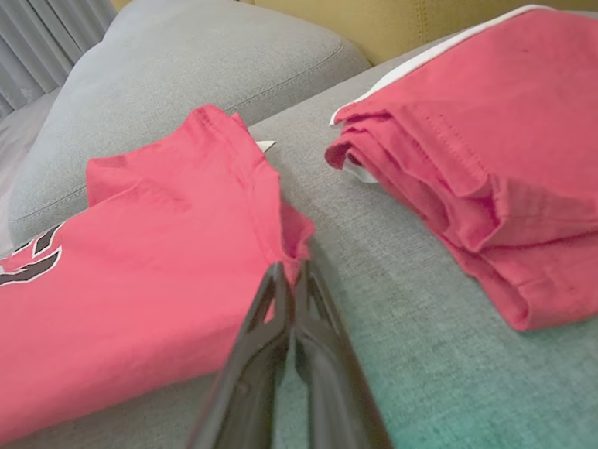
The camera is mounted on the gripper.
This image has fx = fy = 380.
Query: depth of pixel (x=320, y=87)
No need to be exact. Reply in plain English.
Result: The camera is 51 cm from pixel (x=320, y=87).
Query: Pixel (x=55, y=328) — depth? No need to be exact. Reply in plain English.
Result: Approximately 15 cm.
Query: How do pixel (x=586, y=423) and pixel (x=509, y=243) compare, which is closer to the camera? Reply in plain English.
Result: The closer one is pixel (x=586, y=423).
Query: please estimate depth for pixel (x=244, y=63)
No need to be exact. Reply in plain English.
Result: Looks like 53 cm.
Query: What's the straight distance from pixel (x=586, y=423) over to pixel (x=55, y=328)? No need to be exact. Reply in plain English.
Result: I'd say 19 cm.
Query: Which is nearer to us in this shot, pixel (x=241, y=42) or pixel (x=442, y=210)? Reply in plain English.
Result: That's pixel (x=442, y=210).
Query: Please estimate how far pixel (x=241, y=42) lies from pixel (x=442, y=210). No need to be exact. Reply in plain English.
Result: My estimate is 54 cm.
